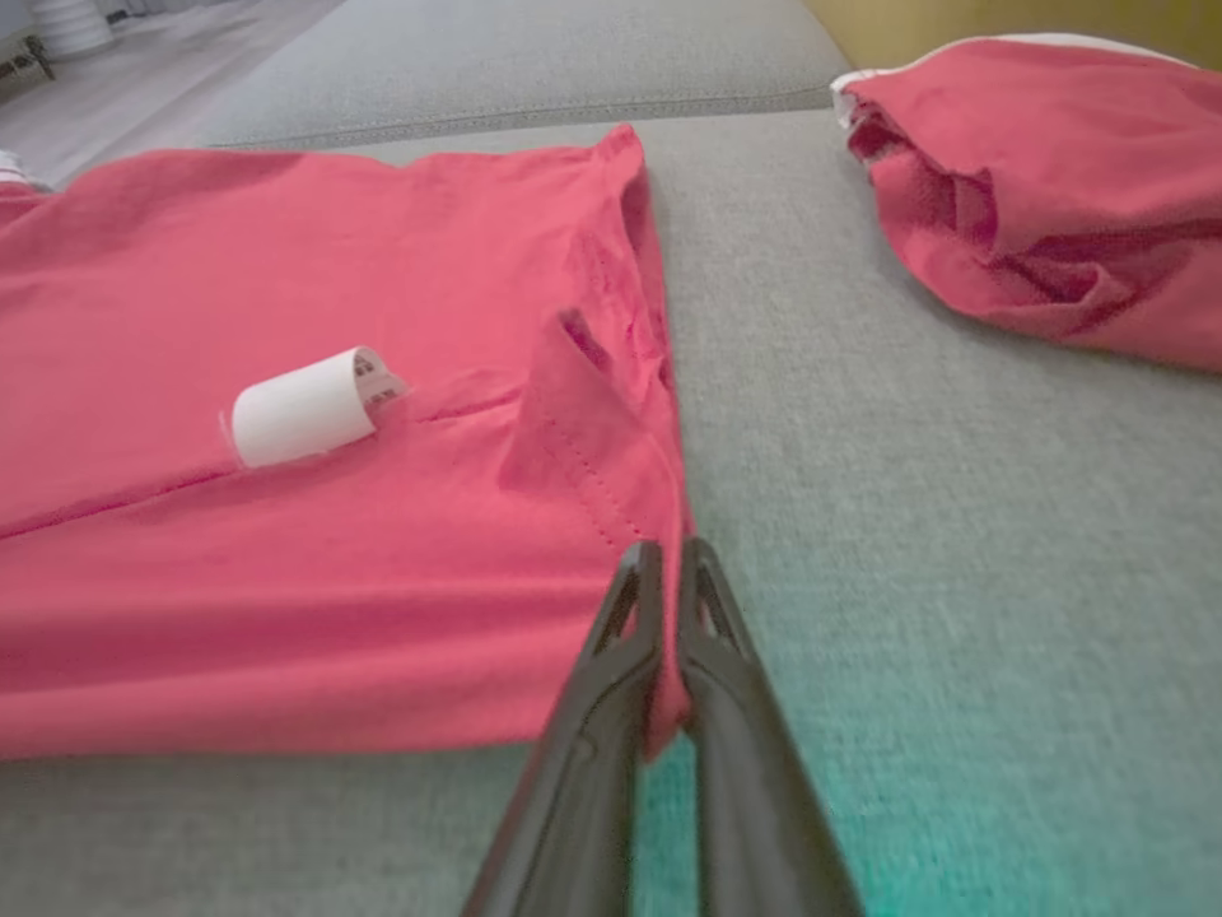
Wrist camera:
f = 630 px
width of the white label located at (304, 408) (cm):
1.8
